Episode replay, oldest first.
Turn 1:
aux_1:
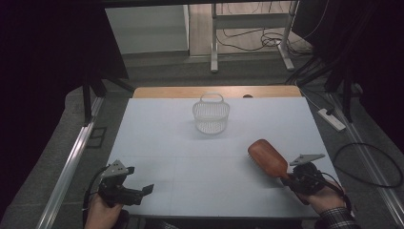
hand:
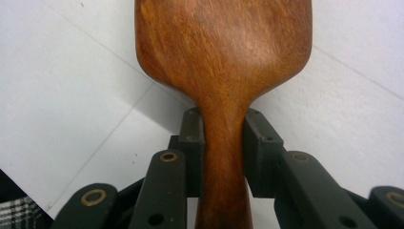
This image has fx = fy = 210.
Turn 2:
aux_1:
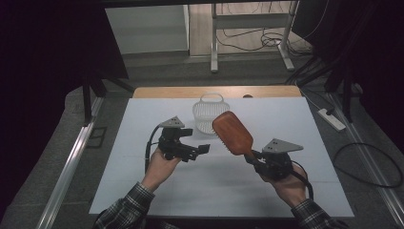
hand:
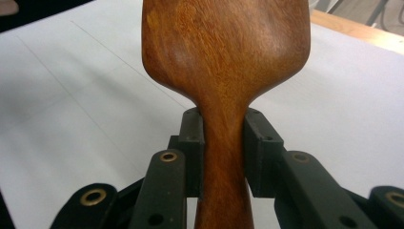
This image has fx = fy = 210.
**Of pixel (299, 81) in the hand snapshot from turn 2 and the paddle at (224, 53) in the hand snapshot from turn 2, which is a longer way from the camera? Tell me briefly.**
pixel (299, 81) in the hand snapshot from turn 2

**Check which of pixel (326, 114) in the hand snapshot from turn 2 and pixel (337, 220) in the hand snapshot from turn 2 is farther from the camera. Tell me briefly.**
Pixel (326, 114) in the hand snapshot from turn 2 sits farther back.

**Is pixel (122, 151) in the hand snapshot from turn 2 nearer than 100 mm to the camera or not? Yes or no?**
No

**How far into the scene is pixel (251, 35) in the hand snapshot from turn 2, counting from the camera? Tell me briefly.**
About 80 mm.

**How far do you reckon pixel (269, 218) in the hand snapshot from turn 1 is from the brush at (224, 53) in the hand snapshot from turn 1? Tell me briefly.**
Roughly 105 mm in a straight line.

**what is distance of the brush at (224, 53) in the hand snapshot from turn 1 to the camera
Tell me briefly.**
It's about 80 mm away.

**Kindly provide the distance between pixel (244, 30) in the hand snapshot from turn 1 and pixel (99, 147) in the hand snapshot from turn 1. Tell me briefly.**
Estimated: 119 mm.

